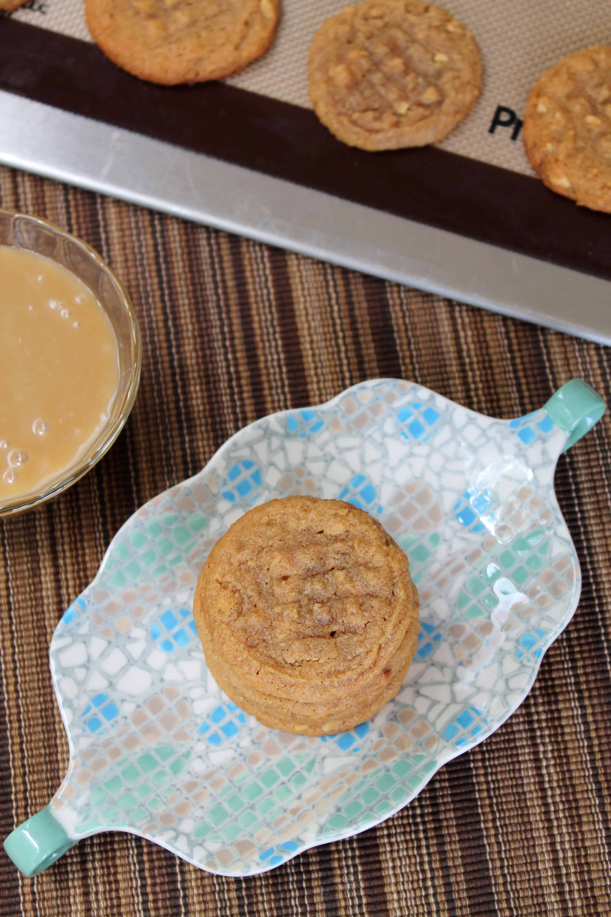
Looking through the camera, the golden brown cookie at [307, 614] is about 36.0 centimetres away.
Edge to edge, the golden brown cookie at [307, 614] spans 6.9 centimetres.
